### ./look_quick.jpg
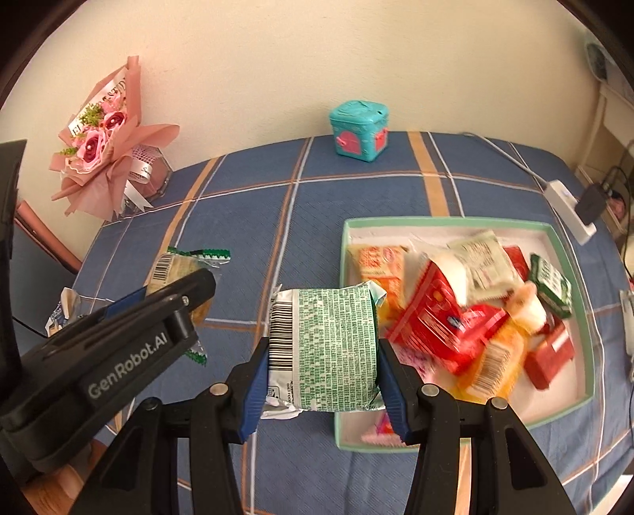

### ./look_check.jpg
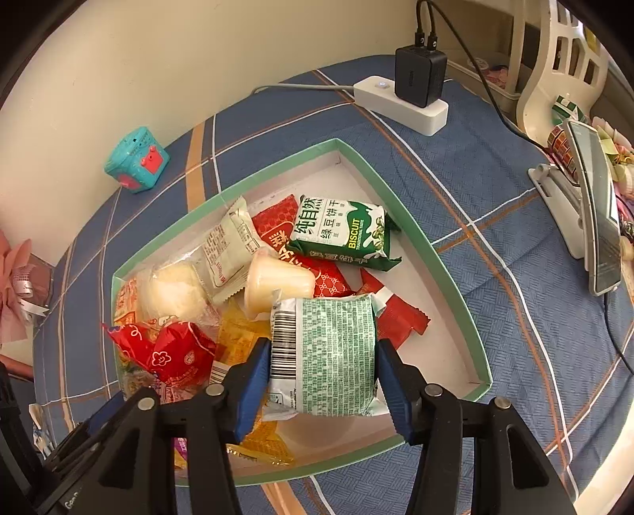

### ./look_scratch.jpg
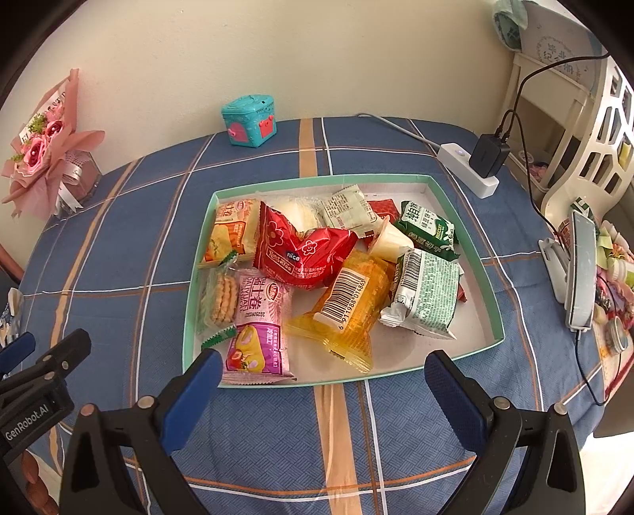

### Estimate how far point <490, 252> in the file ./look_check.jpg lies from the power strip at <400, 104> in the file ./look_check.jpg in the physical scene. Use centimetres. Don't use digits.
eighteen centimetres

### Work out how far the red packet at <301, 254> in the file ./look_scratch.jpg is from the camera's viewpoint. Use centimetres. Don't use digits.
eighteen centimetres

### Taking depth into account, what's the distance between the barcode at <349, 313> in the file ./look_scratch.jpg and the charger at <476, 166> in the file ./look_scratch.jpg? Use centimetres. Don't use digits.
thirty-two centimetres

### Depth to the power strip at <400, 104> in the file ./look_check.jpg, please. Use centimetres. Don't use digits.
twenty centimetres

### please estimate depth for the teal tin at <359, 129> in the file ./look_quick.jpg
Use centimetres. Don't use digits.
thirty-one centimetres

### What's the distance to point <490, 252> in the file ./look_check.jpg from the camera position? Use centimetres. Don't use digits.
sixteen centimetres

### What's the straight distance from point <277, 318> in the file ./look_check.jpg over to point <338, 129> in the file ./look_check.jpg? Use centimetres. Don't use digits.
twenty-three centimetres

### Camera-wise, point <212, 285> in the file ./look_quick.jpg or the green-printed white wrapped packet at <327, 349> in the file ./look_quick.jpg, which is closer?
the green-printed white wrapped packet at <327, 349> in the file ./look_quick.jpg

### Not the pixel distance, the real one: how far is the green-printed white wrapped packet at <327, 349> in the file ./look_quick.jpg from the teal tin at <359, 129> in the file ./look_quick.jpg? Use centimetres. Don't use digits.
thirty-three centimetres

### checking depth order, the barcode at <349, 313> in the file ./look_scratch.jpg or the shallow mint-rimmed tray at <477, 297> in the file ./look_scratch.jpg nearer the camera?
the barcode

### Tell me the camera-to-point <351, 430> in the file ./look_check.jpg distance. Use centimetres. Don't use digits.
fourteen centimetres

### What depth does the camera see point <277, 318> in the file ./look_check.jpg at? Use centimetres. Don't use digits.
twelve centimetres

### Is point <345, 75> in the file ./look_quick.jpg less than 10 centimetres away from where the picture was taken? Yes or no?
no

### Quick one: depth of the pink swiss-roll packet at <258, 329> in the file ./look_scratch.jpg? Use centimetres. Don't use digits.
eighteen centimetres

